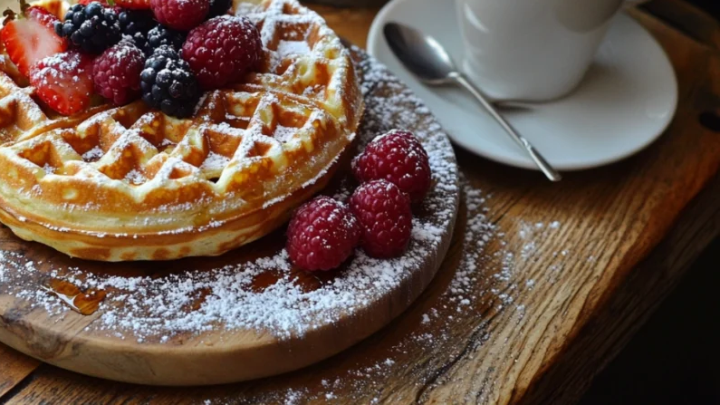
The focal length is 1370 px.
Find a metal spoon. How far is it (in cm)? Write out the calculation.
Location: (447, 72)
Opposite edges: (386, 24), (561, 177)
Span in the image = √((561 - 386)² + (177 - 24)²) = 232 px
Physical span ≈ 11.1 cm
Depth = focal length · physical span / span in the image = 1370 · 11.1 / 232 = 65.5 cm
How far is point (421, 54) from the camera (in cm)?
65.6
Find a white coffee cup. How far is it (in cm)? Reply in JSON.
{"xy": [543, 9], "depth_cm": 60.4}
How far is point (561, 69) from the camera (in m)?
0.634
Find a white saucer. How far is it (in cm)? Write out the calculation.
Location: (552, 126)
Opposite edges: (366, 45), (669, 120)
Span in the image = √((669 - 366)² + (120 - 45)²) = 312 px
Physical span ≈ 14.7 cm
Depth = focal length · physical span / span in the image = 1370 · 14.7 / 312 = 64.5 cm
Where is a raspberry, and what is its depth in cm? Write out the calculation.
Location: (396, 163)
Opposite edges: (363, 150), (428, 176)
Span in the image = √((428 - 363)² + (176 - 150)²) = 70 px
Physical span ≈ 2.9 cm
Depth = focal length · physical span / span in the image = 1370 · 2.9 / 70 = 56.8 cm
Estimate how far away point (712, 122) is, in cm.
65.8
